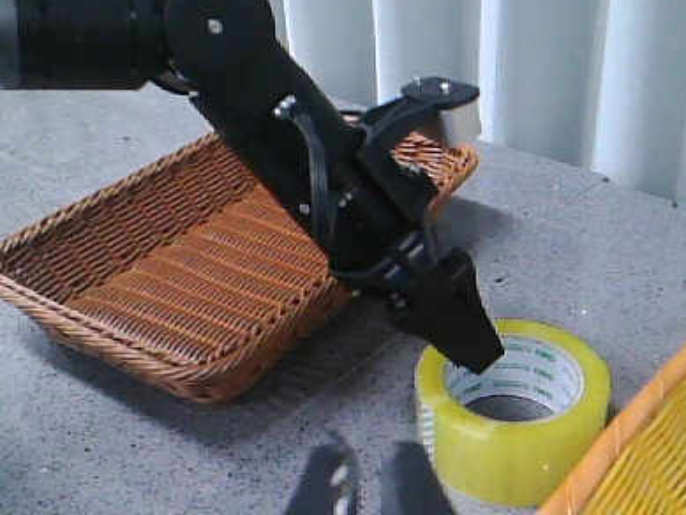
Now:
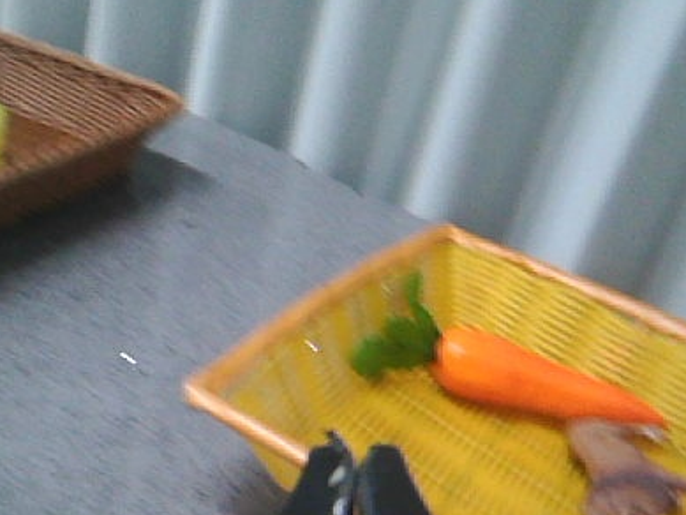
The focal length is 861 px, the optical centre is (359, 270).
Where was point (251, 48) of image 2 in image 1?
[536, 65]
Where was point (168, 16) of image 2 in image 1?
[447, 44]
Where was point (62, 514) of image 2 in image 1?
out of view
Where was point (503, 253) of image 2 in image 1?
out of view
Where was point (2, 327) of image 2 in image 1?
[352, 426]
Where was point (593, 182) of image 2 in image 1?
out of view
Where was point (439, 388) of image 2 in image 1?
out of view
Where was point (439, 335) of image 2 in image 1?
out of view
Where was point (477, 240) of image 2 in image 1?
out of view
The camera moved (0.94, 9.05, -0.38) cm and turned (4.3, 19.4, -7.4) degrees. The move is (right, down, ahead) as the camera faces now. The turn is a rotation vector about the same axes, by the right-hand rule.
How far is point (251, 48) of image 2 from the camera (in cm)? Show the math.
Same point in image 1: (536, 65)
Lens distortion: small
Corrected for the turn = (536, 65) rotated by (-4.3, -19.4, 7.4) degrees = (262, 140)
Disparity in y = 140 - 48 = 92 px
Pixels from centre = 140 - 270 = -130 px
Depth = (focal length × move down - pixels from centre × move ahead) / disparity = (861 × 9.05 - (-130) × (-0.38)) / 92 = (7792.05 - 49.4) / 92 = 7742.65 / 92 = 84.2 cm
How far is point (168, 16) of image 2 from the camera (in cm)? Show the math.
Same point in image 1: (447, 44)
Lens distortion: small
Corrected for the turn = (447, 44) rotated by (-4.3, -19.4, 7.4) degrees = (178, 103)
Disparity in y = 103 - 16 = 87 px
Pixels from centre = 103 - 270 = -167 px
Depth = (focal length × move down - pixels from centre × move ahead) / disparity = (861 × 9.05 - (-167) × (-0.38)) / 87 = (7792.05 - 63.46) / 87 = 7728.59 / 87 = 88.8 cm
